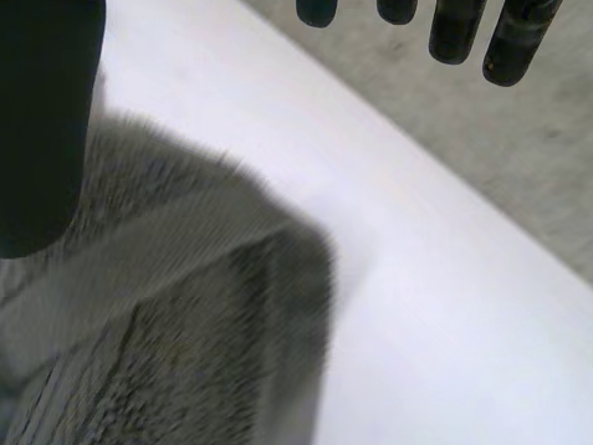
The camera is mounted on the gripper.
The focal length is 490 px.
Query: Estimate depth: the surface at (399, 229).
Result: Around 47 cm.
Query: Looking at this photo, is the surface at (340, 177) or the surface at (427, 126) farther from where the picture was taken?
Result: The surface at (427, 126).
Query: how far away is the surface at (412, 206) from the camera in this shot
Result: Around 50 cm.
